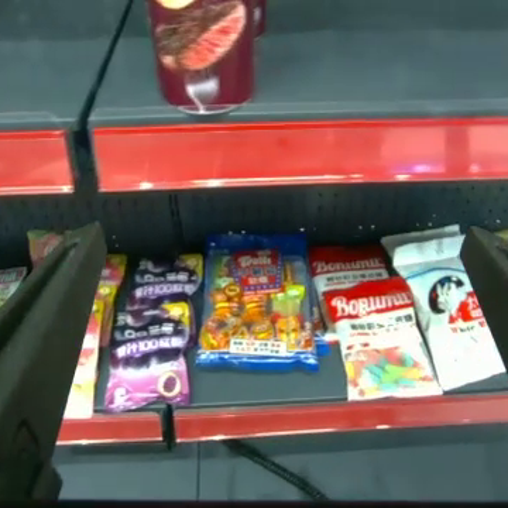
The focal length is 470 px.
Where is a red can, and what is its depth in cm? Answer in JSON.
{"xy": [203, 28], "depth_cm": 26.1}
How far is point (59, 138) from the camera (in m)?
0.29
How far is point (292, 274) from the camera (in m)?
0.71
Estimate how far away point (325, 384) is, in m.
0.62
